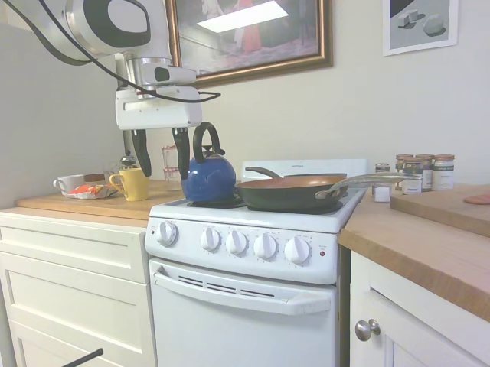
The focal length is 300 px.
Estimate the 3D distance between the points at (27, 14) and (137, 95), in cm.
19.4
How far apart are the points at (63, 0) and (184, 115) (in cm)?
24.7
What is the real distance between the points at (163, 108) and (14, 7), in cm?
25.9
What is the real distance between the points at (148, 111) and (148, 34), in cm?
13.7
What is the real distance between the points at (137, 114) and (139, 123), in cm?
1.8
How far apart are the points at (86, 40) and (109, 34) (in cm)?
4.5
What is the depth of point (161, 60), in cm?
54.4
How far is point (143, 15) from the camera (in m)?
0.486
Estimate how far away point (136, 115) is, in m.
0.597
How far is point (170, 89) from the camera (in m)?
0.531
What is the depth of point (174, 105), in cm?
54.6
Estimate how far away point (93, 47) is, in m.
0.477
